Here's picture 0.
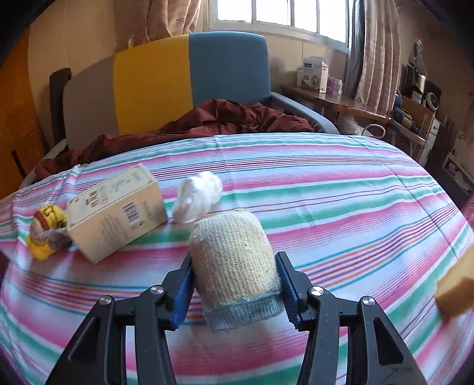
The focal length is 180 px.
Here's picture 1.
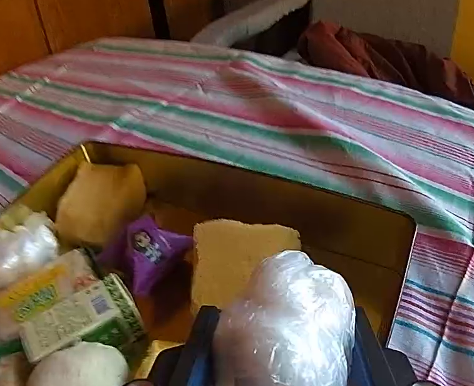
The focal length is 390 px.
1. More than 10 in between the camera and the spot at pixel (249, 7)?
Yes
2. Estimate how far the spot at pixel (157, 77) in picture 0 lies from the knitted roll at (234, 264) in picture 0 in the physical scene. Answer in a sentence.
The straight-line distance between the knitted roll at (234, 264) in picture 0 and the spot at pixel (157, 77) in picture 0 is 34.0 in.
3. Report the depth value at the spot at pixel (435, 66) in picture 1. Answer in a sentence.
Measured from the camera, the spot at pixel (435, 66) in picture 1 is 17.8 in away.
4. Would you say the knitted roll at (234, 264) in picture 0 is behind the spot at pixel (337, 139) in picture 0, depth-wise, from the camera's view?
No
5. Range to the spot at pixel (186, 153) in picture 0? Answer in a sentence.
The distance between the camera and the spot at pixel (186, 153) in picture 0 comes out to 11.1 in.
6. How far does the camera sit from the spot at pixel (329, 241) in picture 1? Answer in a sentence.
From the lens, the spot at pixel (329, 241) in picture 1 is about 9.4 in away.
